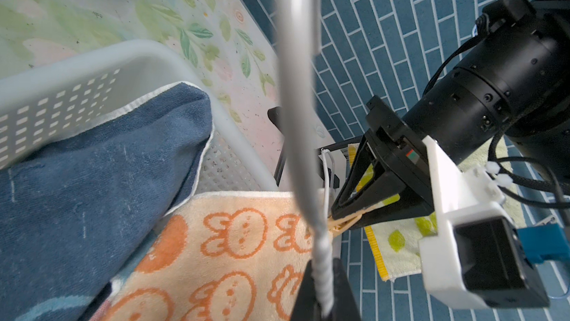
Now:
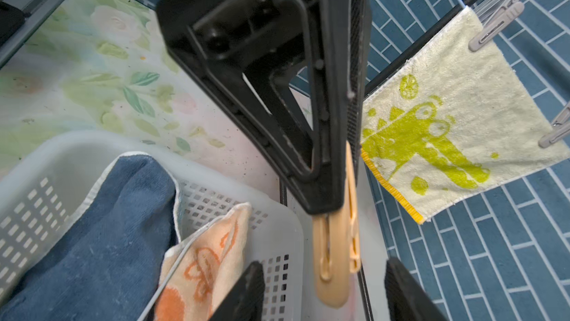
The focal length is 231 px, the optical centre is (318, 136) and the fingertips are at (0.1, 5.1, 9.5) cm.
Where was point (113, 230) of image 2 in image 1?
[151, 142]
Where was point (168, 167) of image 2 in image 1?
[213, 112]
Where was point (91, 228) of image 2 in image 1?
[122, 132]
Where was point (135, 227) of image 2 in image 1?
[172, 148]
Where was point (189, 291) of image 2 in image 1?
[198, 237]
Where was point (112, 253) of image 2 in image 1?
[144, 161]
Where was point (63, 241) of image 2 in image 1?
[91, 132]
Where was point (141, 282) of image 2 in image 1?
[155, 201]
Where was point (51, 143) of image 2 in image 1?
[137, 43]
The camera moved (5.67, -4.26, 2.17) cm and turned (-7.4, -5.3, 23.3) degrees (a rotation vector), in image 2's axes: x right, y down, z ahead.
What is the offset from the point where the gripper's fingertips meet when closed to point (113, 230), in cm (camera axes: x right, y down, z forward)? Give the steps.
Match in image 1: (151, 142)
Lens distortion: small
Without the rotation = (151, 142) rotated by (7.4, 5.3, -23.3) degrees = (192, 171)
Shift in x = 192 - 113 = 79 px
Pixels from centre = 192 - 318 = -126 px
Depth = (focal length * move right - pixels from centre * move ahead) / shift = (231 * 5.67 - (-126) * 2.17) / 79 = (1309.77 - (-273.42)) / 79 = 1583.19 / 79 = 20.0 cm
Right of the camera: about -17.9 cm
Down from the camera: about 7.6 cm
From the fingertips = (right, down, depth) - fingertips = (-17.9, 7.6, 20.0) - (0.1, 5.1, 9.5) = (-18.0, 2.5, 10.5) cm
Between the fingers? no
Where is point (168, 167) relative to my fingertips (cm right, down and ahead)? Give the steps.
Match in image 1: (213, 112)
Lens distortion: small
Without the rotation = (213, 112) rotated by (7.4, 5.3, -23.3) degrees = (230, 122)
Shift in x = 230 - 168 = 62 px
Pixels from centre = 230 - 318 = -88 px
Depth = (focal length * move right - pixels from centre * move ahead) / shift = (231 * 5.67 - (-88) * 2.17) / 62 = (1309.77 - (-190.96)) / 62 = 1500.73 / 62 = 24.2 cm
Right of the camera: about -15.8 cm
Down from the camera: about 3.0 cm
From the fingertips = (right, down, depth) - fingertips = (-15.8, 3.0, 24.2) - (0.1, 5.1, 9.5) = (-15.9, -2.1, 14.7) cm
Between the fingers? no
